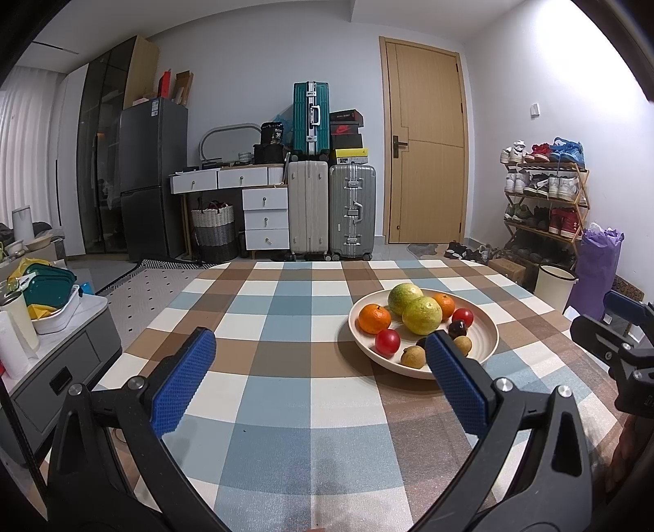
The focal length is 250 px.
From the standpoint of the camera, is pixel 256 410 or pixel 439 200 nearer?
pixel 256 410

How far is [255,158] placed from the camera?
195.6 centimetres

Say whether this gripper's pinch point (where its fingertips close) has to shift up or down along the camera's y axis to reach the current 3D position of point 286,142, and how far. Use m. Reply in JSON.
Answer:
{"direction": "up", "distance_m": 1.010}

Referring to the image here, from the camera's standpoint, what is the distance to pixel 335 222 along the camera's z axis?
1.981 metres

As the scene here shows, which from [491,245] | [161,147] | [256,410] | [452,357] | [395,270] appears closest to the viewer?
[452,357]

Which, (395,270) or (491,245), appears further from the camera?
(491,245)

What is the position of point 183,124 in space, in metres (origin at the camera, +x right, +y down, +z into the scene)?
(-1.373, -1.320, 1.997)

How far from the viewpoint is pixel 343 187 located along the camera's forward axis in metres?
1.908

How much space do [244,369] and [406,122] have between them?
8.921 feet

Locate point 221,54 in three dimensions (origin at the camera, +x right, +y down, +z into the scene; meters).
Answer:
(-1.073, -2.192, 1.908)

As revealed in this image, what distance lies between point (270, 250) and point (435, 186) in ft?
6.010

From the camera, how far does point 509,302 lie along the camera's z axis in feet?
1.206

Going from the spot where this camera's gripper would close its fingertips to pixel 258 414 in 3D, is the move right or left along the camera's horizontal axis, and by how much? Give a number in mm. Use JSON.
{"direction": "left", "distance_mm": 55}

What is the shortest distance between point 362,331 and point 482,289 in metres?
0.296

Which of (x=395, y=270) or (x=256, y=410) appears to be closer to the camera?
(x=256, y=410)

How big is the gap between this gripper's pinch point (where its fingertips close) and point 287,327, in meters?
0.219

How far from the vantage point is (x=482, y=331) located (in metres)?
0.278

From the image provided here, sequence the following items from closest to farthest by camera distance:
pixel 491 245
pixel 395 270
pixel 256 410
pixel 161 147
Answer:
pixel 256 410 → pixel 395 270 → pixel 161 147 → pixel 491 245

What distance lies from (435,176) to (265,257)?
1.937 meters

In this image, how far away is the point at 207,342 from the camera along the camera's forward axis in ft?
0.311

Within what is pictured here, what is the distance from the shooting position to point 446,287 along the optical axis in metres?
0.450

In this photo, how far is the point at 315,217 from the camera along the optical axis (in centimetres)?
198.7

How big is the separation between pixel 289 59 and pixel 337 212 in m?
1.756

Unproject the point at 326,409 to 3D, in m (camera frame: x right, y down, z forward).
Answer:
(0.006, 0.140, 0.198)

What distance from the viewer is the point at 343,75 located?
2106 millimetres

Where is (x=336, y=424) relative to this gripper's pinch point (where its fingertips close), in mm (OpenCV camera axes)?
(14, 110, 51)

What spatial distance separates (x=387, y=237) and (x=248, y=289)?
2305 millimetres
